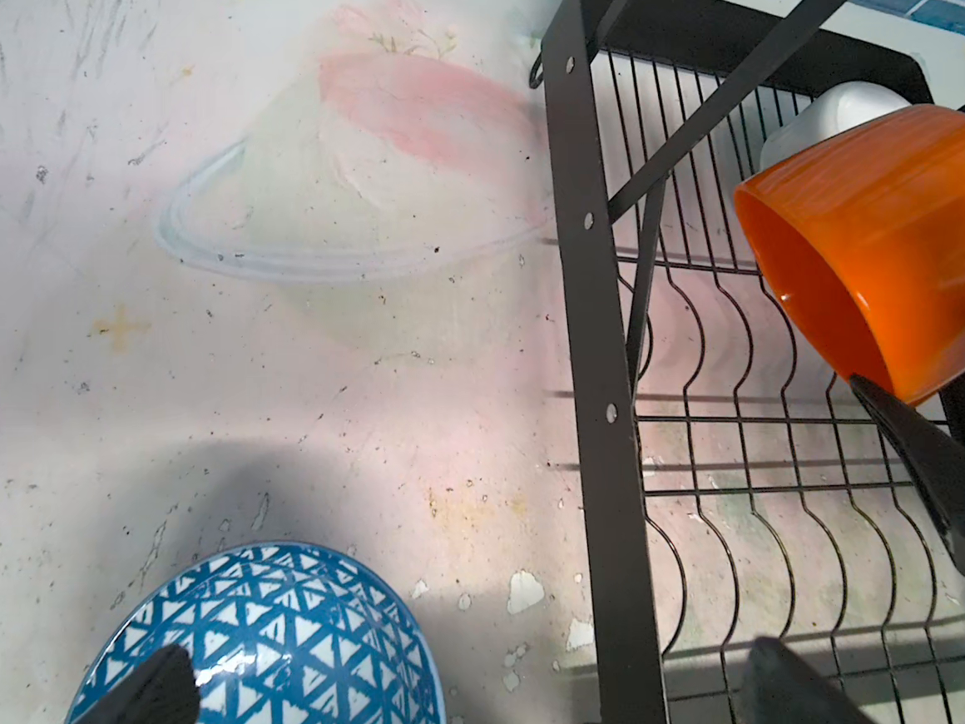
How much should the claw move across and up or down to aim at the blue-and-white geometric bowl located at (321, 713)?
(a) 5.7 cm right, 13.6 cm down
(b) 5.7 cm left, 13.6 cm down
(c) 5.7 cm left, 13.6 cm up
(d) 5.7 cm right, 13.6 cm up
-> b
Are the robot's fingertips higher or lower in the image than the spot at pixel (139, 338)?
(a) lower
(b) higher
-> a
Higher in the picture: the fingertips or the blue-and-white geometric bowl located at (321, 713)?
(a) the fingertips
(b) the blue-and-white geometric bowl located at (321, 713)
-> a
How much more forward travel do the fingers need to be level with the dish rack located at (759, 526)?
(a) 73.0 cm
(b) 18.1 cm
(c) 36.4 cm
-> b
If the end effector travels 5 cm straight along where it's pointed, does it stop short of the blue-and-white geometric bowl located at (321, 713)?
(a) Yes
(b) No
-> a
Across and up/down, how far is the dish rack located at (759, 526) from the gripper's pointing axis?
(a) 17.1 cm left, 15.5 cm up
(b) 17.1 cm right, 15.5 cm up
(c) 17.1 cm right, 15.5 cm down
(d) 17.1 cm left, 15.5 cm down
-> c
